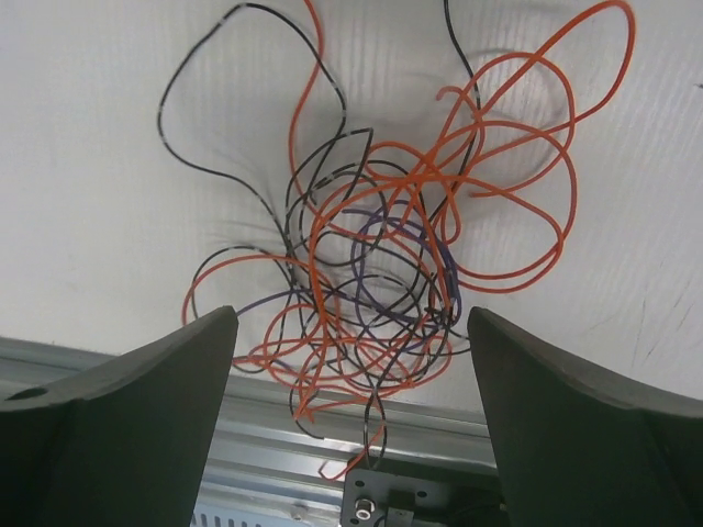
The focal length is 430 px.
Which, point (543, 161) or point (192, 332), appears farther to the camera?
point (543, 161)

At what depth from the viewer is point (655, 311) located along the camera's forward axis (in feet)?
0.715

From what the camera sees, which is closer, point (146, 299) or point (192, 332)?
point (192, 332)

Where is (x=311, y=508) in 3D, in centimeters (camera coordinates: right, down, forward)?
(-3.2, 17.3, 30.6)

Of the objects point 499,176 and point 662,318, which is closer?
point 499,176

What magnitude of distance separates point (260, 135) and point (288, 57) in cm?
3.7

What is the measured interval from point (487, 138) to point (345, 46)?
2.85 inches

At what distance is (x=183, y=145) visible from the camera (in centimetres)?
20.8

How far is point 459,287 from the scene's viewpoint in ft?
0.735

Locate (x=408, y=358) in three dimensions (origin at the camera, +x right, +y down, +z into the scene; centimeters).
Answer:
(3.0, 5.3, 25.1)

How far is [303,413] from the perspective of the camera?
0.279 meters

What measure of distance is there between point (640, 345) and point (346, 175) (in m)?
0.180

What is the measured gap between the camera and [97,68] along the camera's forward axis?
0.646 ft

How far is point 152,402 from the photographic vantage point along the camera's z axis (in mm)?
87

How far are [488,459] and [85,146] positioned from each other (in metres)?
0.290

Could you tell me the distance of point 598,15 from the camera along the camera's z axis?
0.163 m

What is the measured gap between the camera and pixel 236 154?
0.207 meters

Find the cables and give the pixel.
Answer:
(385, 253)
